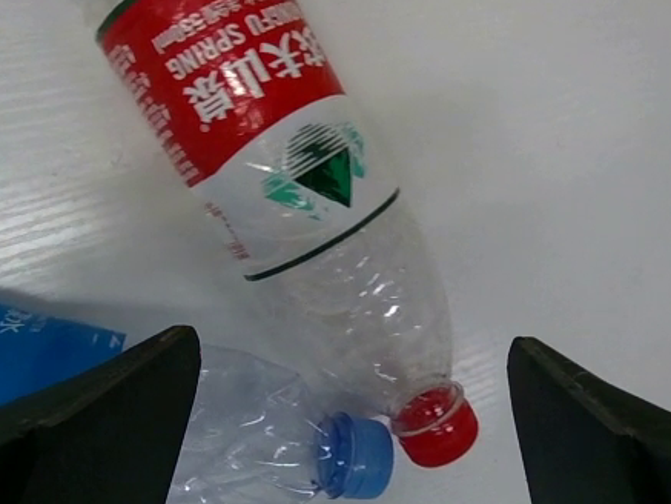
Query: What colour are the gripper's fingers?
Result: The gripper's fingers are black.
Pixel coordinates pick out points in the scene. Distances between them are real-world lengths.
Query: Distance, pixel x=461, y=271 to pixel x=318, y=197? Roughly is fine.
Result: approx. 107 millimeters
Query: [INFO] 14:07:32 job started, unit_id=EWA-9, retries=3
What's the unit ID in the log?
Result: The unit ID is EWA-9.
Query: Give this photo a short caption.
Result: Two plastic bottles near a gripper
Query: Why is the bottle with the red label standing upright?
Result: It isn't; it's lying on its side.
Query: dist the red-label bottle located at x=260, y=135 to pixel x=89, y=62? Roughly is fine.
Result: approx. 83 millimeters
